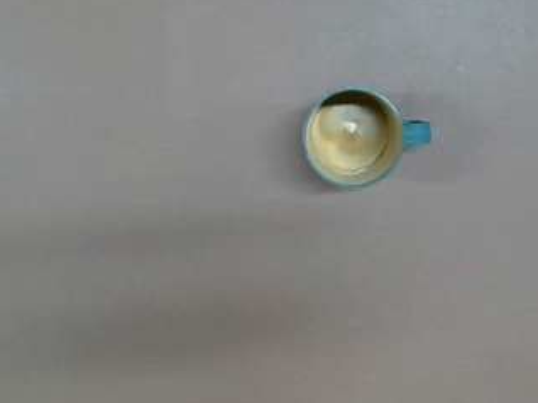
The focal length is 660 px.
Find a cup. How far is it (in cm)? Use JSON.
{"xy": [357, 134], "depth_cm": 62.2}
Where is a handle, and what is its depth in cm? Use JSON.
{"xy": [417, 129], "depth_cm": 60.3}
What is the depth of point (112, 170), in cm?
63.5
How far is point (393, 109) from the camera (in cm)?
58.5
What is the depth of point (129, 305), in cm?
66.3
